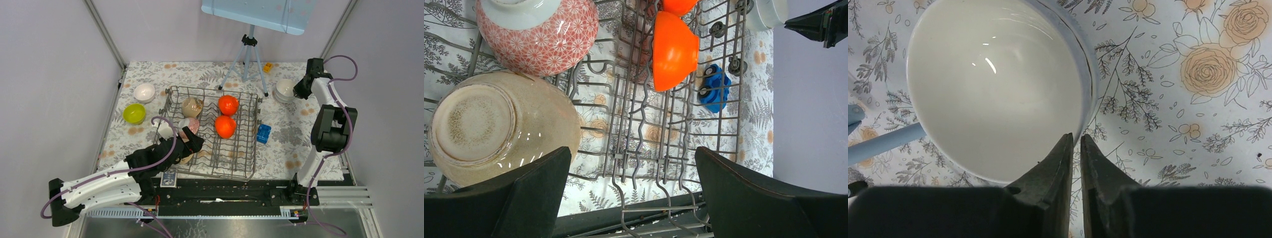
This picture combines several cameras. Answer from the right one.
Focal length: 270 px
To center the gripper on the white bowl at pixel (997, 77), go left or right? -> Looks like left.
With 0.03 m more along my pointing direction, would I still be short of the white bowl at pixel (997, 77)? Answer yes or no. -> yes
